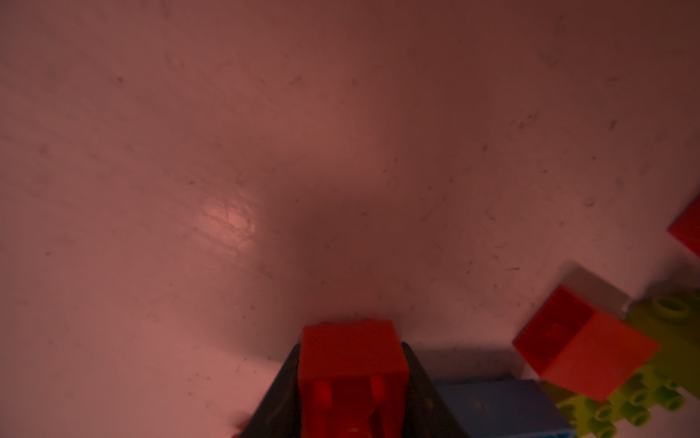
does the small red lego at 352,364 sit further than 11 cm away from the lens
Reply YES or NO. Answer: NO
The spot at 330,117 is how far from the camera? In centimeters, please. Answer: 7.0 cm
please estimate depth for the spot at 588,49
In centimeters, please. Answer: 7.1 cm
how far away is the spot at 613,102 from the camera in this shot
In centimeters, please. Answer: 7.7 cm
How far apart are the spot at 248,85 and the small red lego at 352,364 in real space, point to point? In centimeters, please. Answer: 8.0 cm
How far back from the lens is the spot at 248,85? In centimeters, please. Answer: 6.5 cm
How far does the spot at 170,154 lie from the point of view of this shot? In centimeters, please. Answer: 6.8 cm
